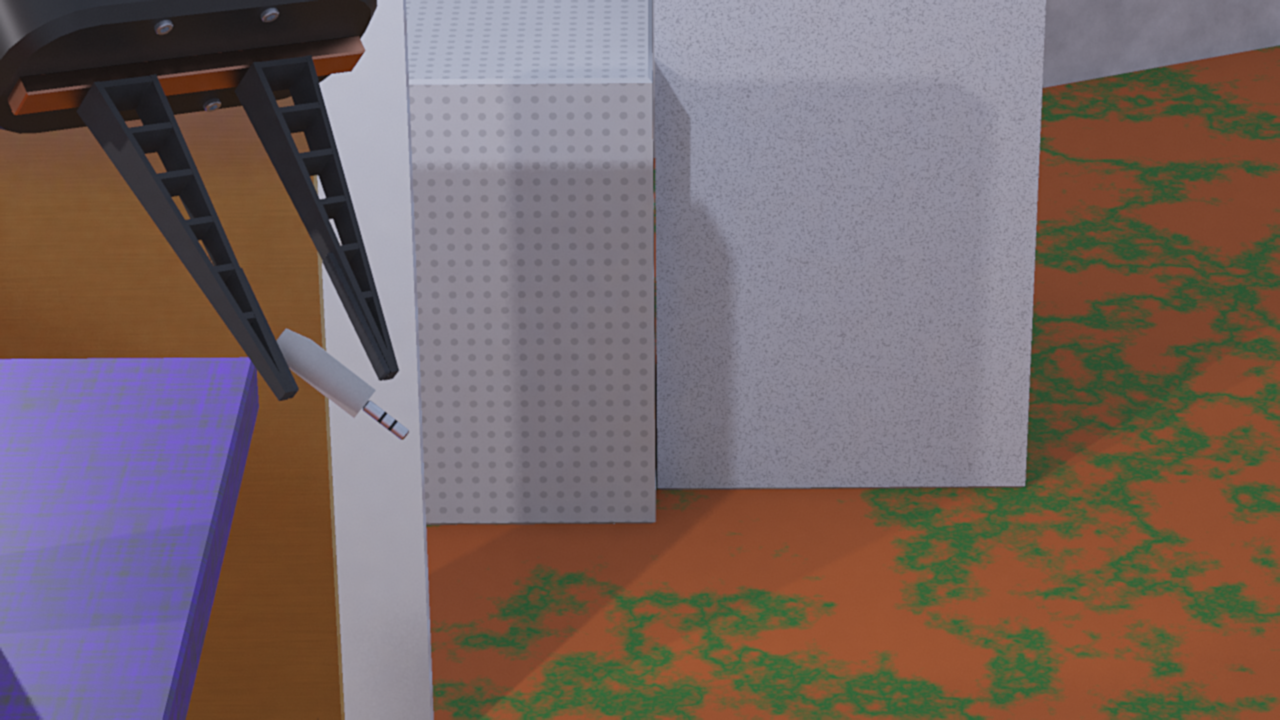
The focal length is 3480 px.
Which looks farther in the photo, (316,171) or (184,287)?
(184,287)

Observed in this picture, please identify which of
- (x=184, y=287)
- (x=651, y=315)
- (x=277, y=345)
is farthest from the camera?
(x=651, y=315)

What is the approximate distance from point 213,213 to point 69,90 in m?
0.05

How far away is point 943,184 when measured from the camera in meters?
3.46

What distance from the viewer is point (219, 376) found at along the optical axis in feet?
5.55

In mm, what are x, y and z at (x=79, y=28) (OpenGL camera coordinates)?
(-149, 88, -924)

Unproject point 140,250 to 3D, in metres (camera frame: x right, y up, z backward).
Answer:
(-0.277, 0.061, -1.926)

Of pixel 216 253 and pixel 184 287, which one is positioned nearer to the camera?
pixel 216 253

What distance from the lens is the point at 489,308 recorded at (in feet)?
11.29

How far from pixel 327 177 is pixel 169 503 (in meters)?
0.62

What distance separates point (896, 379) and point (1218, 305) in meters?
0.63

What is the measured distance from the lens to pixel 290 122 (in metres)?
0.97

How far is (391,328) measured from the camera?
294.8 centimetres

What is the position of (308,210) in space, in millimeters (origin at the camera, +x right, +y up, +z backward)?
(-91, 41, -960)

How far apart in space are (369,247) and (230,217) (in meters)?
1.00

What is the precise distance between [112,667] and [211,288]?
53.8 centimetres

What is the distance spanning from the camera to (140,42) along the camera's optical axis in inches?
37.18

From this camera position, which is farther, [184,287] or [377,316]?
[184,287]

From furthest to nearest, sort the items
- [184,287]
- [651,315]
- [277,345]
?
[651,315] → [184,287] → [277,345]

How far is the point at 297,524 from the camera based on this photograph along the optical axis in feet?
6.55

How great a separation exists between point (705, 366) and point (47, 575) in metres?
2.07

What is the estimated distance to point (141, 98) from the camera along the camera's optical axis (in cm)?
95.5

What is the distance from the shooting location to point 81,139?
1899mm
